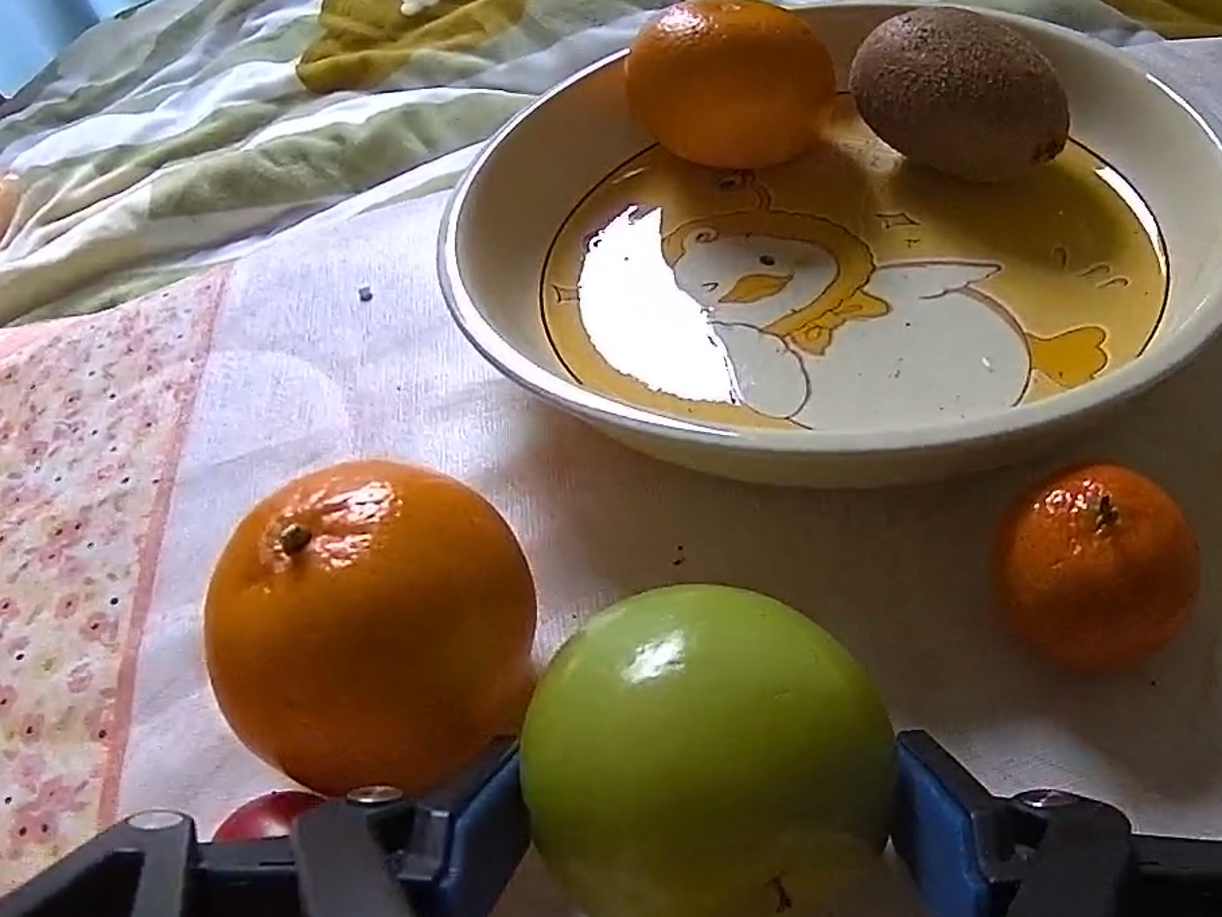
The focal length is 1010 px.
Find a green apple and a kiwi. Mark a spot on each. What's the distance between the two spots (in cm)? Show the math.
Green apple: at (701, 748), depth: about 11.6 cm
Kiwi: at (948, 85), depth: about 23.4 cm
Difference across the image: about 15.2 cm
Depth difference = 23.4 - 11.6 = 11.8 cm
Total distance = sqrt(difference across the image^2 + depth difference^2) = sqrt(15.2^2 + 11.8^2) = 19.2 cm
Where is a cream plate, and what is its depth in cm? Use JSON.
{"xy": [829, 315], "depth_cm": 23.7}
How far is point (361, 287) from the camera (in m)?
0.29
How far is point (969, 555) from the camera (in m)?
0.20
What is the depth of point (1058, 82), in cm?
24.1
